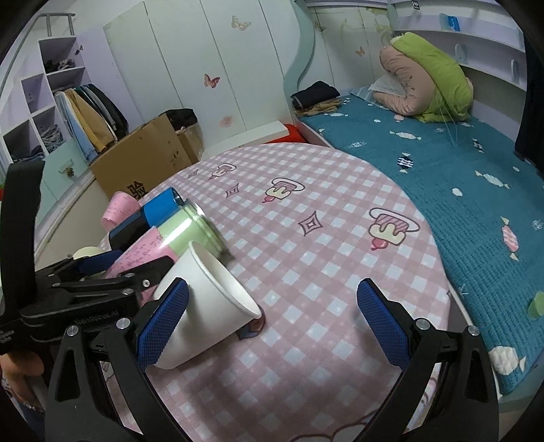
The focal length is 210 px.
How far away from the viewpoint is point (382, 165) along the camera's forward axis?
695mm

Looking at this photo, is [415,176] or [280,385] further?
[415,176]

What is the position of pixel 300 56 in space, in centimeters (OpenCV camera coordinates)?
(21.3, -121.9, 118.9)

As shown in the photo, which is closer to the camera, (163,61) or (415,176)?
(415,176)

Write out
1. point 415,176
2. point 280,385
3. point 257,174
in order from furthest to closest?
point 415,176, point 257,174, point 280,385

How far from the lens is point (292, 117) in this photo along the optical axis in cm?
151.2

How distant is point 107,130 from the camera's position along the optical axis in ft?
3.079

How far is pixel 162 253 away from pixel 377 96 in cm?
154.5

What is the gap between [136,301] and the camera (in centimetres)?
9.1

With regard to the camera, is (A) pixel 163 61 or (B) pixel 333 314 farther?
(A) pixel 163 61

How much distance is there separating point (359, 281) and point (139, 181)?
3.558 ft

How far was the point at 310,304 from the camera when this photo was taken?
15.0cm

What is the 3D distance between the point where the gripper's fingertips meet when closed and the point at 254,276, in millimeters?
60

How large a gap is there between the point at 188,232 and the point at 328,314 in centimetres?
12.9

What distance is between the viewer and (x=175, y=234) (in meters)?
0.164

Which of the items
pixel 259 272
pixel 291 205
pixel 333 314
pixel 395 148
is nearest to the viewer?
pixel 333 314

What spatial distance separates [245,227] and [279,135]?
1.211 metres

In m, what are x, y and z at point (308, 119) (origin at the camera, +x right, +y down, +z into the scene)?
(0.240, -0.662, 1.236)

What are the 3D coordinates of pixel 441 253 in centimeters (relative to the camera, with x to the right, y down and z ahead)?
(42.2, 8.1, 39.0)

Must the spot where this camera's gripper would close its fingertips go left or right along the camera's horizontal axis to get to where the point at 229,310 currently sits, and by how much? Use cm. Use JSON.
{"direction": "left", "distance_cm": 2.6}

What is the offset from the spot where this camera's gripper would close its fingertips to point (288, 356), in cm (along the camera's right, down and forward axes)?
(1.1, 5.8, -0.4)

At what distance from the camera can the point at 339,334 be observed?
12.6cm

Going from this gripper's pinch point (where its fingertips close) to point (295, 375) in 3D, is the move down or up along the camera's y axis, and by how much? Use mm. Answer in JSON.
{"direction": "down", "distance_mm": 68}

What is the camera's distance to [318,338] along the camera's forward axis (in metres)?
0.128

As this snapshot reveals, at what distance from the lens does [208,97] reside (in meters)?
1.313

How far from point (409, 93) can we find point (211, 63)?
1325mm

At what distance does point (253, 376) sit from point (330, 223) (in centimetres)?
15.5
